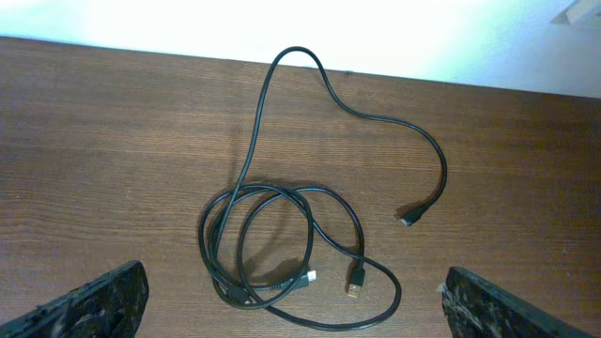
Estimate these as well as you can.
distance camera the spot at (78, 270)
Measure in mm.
roughly 316 mm
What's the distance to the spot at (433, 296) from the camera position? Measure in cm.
roughly 36 cm
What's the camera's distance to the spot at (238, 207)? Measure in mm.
roughly 363 mm
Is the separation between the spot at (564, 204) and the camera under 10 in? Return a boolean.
false
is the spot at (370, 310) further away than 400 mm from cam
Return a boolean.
false
